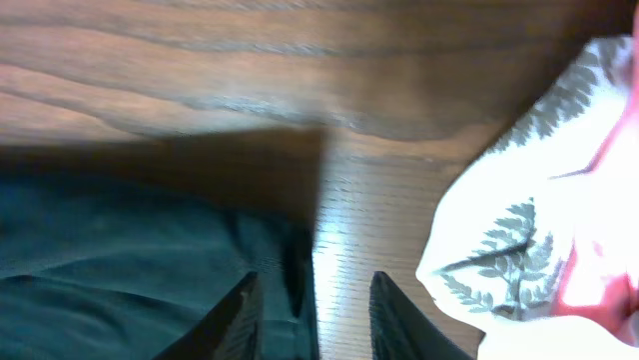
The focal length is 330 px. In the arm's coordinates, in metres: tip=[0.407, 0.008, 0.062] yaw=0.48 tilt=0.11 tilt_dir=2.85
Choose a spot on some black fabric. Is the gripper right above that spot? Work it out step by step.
Black fabric: at (125, 256)
Where the gripper would land: (328, 196)
Error right in the picture ~ -0.113 m
Error up in the picture ~ -0.039 m
Picture right, in the arm's axes = (cos(yaw), sin(yaw)) = (cos(0.48), sin(0.48)) = (0.887, 0.462)
Picture up, in the arm's axes = (-sin(yaw), cos(yaw)) = (-0.462, 0.887)
Move = error right * picture right + error up * picture up = -0.113 * (0.887, 0.462) + (-0.039) * (-0.462, 0.887) = (-0.082, -0.087) m
Target = tip + move = (0.407, 0.008) + (-0.082, -0.087) = (0.325, -0.079) m
Length of the move = sqrt((-0.082)**2 + (-0.087)**2) = 0.120 m
Lined up (within 0.02 m)? 0.120 >= 0.02, so no
